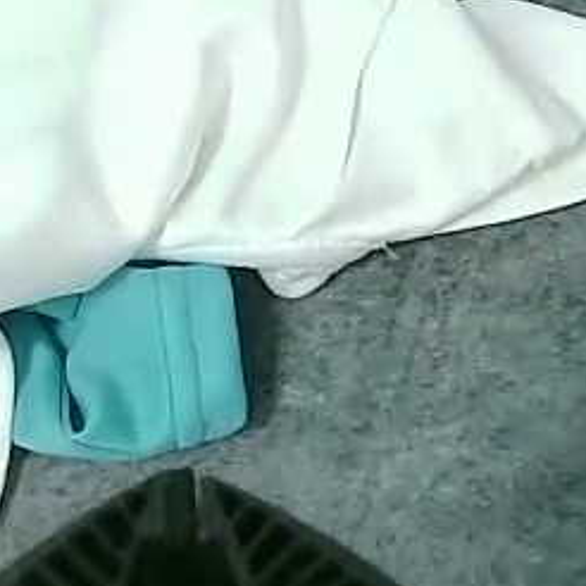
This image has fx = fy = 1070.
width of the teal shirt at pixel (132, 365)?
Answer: 6cm
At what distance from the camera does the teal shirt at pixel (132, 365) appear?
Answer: 26cm
